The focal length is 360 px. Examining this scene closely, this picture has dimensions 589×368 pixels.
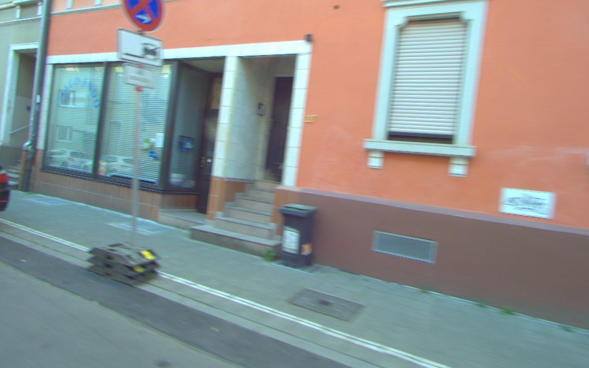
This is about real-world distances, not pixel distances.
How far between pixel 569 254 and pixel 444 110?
238cm

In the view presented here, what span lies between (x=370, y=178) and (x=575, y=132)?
8.72 ft

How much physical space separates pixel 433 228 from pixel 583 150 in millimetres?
2018

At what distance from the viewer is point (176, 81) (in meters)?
7.73

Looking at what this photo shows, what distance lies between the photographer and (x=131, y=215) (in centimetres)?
809

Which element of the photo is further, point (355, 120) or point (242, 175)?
point (242, 175)

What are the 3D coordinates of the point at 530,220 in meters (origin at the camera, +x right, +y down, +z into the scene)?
(3.06, 0.46, 4.55)

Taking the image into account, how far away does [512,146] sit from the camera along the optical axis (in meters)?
4.69

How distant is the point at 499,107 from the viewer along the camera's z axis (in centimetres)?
477

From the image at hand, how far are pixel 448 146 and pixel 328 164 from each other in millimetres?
1882

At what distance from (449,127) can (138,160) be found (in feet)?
21.6

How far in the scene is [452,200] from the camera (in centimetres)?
501

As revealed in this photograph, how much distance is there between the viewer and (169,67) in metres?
4.35

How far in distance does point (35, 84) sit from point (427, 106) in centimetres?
1036

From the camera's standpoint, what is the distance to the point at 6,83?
10.8 m

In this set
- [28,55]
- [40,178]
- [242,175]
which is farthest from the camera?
[28,55]

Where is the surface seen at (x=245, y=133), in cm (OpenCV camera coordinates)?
(-99, -98, 728)

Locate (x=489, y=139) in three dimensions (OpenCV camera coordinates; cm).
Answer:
(267, -58, 481)

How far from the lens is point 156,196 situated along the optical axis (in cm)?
776

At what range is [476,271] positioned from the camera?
4.71 meters

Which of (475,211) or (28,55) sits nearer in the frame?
(475,211)

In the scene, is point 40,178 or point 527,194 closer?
point 527,194

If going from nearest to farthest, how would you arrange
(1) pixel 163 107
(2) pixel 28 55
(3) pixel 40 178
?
(1) pixel 163 107 < (3) pixel 40 178 < (2) pixel 28 55
